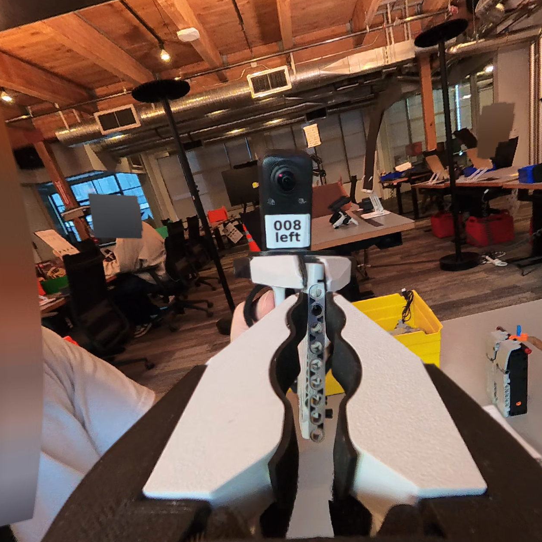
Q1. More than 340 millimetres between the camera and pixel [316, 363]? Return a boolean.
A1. false

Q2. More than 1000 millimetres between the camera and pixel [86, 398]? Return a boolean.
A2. false

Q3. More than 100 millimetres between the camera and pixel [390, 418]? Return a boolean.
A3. false

